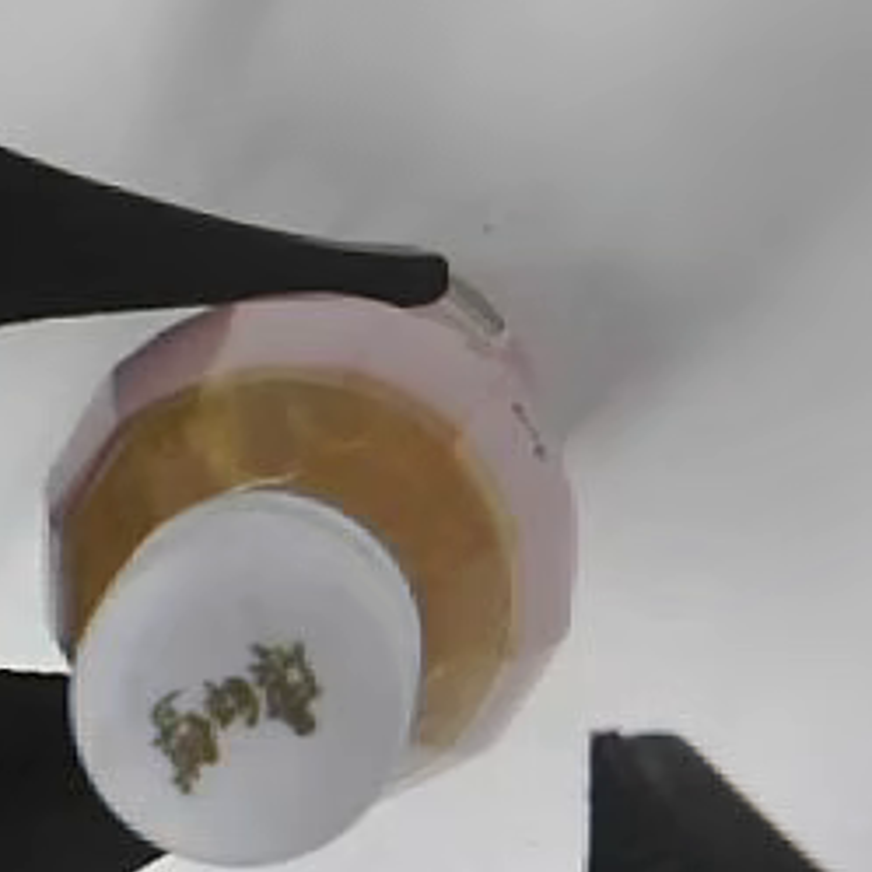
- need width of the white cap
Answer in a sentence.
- Edge to edge, the white cap spans 32 mm.
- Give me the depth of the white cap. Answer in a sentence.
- The distance between the lens and the white cap is 158 mm.
